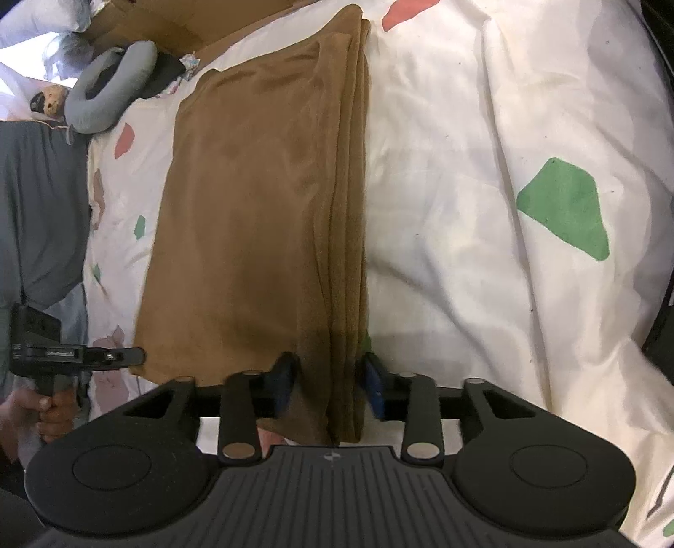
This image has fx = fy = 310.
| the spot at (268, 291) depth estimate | 17.3 cm |
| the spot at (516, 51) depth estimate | 12.7 cm |
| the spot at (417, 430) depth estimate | 6.5 cm |
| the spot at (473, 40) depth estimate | 14.8 cm |
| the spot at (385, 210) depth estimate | 17.4 cm |
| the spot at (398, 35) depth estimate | 18.8 cm |
